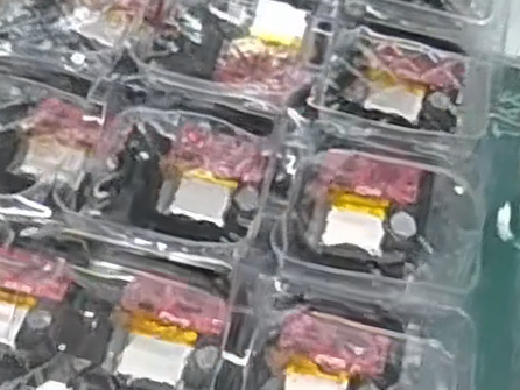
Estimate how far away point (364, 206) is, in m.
0.259
